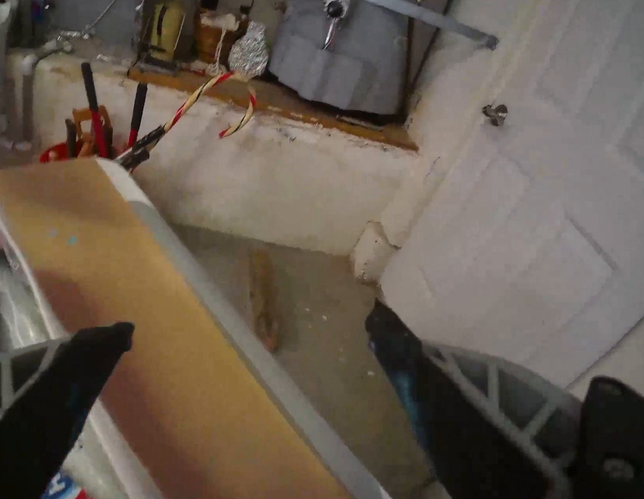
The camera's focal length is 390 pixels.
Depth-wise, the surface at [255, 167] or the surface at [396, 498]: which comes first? the surface at [396, 498]
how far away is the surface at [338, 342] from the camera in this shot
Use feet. 4.8 ft
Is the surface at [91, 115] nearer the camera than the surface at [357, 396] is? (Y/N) Y
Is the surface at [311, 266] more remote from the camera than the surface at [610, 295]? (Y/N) Y
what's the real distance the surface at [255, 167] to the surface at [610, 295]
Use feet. 3.8 ft
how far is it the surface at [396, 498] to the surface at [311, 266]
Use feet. 3.1 ft
